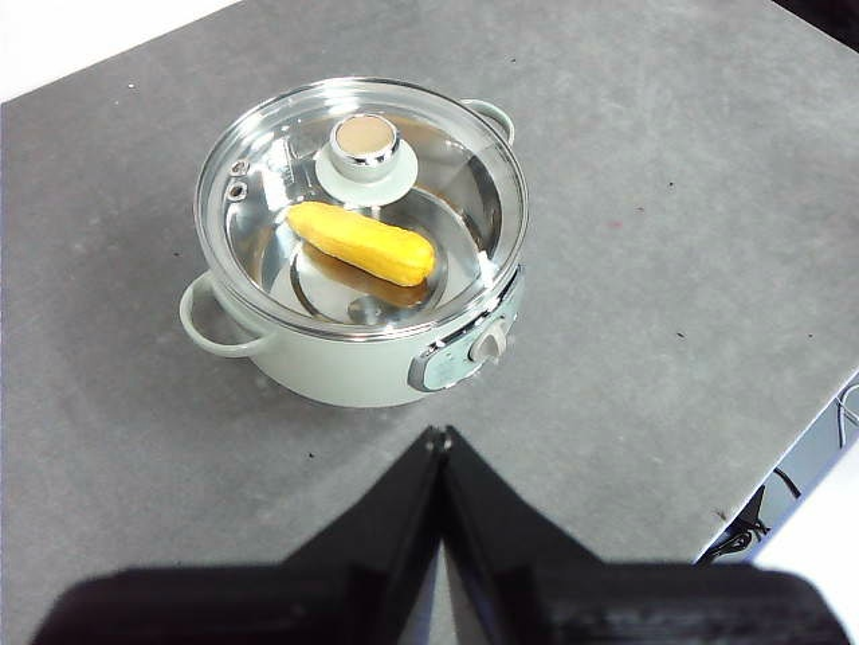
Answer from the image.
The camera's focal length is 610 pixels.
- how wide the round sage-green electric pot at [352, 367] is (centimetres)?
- Approximately 23.1 centimetres.
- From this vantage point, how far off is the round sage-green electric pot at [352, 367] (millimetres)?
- Approximately 422 millimetres.
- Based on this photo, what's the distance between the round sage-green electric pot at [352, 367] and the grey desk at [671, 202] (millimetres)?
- Approximately 403 millimetres.
